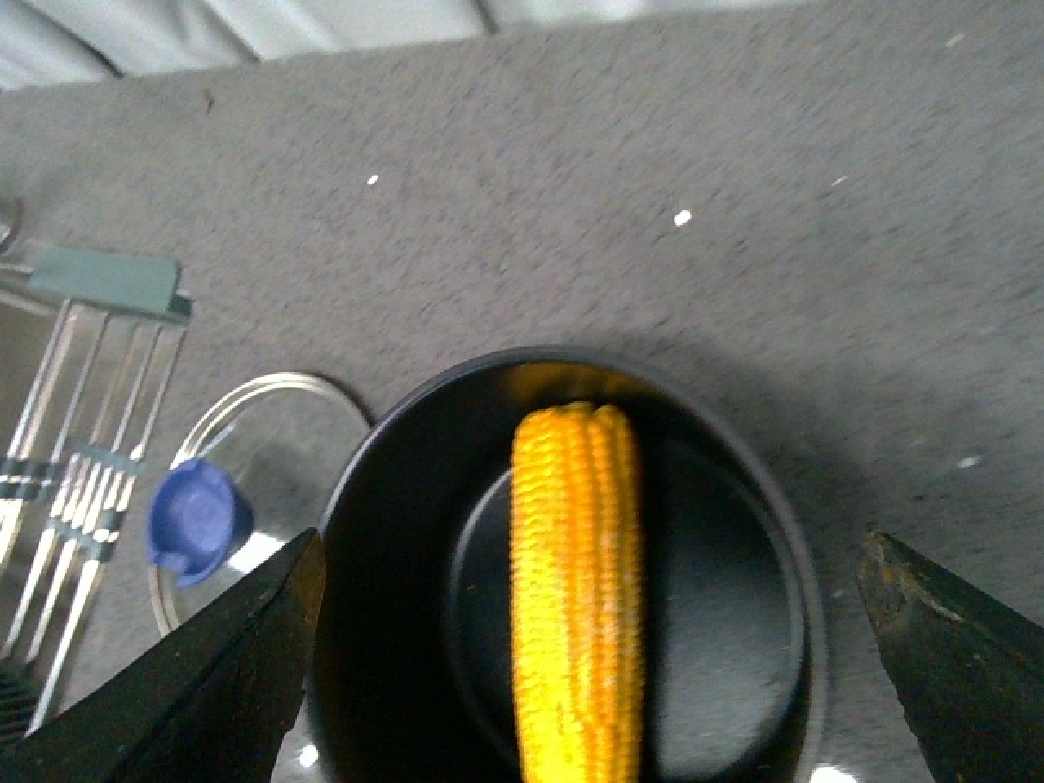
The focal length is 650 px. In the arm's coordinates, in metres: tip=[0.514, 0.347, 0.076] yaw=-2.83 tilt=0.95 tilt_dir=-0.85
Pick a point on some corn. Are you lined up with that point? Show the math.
Corn: at (578, 669)
Where the gripper would land if lowered vertically: (761, 586)
Offset right in the picture ≈ -0.058 m
Offset up in the picture ≈ -0.030 m
Picture right, in the arm's axes = (cos(yaw), sin(yaw)) = (cos(-2.83), sin(-2.83)) = (-0.952, -0.307)
Picture up, in the arm's axes = (-sin(yaw), cos(yaw)) = (0.307, -0.952)
Move = offset right · picture right + offset up · picture up = -0.058 · (-0.952, -0.307) + (-0.030) · (0.307, -0.952) = (0.046, 0.046) m
New position = tip + move = (0.514, 0.347) + (0.046, 0.046) = (0.560, 0.393) m
Length of the move = √(0.046² + 0.046²) = 0.065 m
Lined up (within 0.02 m)? 0.065 ≥ 0.02, so no
